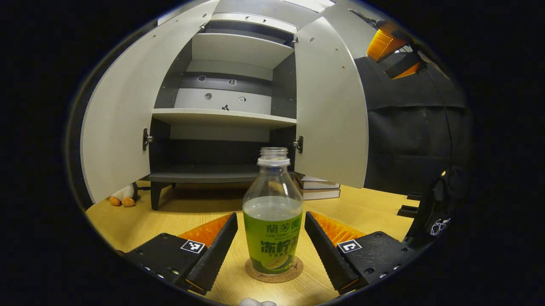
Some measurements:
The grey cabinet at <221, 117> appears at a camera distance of 34 centimeters.
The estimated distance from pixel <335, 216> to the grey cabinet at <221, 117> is 46 centimeters.
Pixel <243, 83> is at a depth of 59 centimeters.
